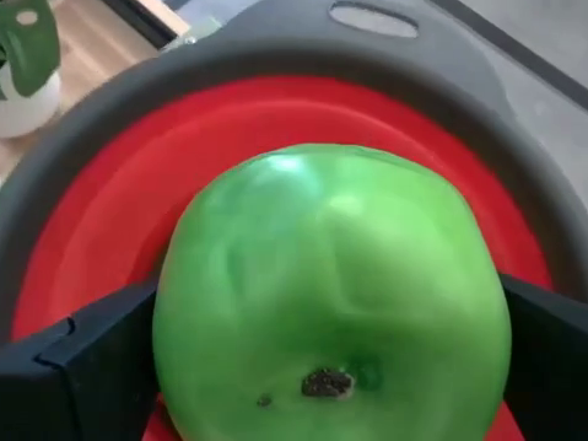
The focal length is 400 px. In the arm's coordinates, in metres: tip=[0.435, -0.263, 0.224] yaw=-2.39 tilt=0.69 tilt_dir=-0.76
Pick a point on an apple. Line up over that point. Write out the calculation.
Apple: at (325, 288)
Going straight down, the gripper lands at: (332, 284)
Gap right in the image ≈ -0.003 m
Gap up in the image ≈ -0.007 m
Image right, in the arm's axes = (cos(yaw), sin(yaw)) = (cos(-2.39), sin(-2.39)) = (-0.731, -0.683)
Image up, in the arm's axes = (-sin(yaw), cos(yaw)) = (0.683, -0.731)
Move = gap right × image right + gap up × image up = -0.003 × (-0.731, -0.683) + (-0.007) × (0.683, -0.731) = (-0.003, 0.007) m
Target = tip + move = (0.435, -0.263) + (-0.003, 0.007) = (0.432, -0.256) m
Length of the move = √((-0.003)² + 0.007²) = 0.008 m
Lined up before moving (within 0.02 m)? 0.008 < 0.02, so yes
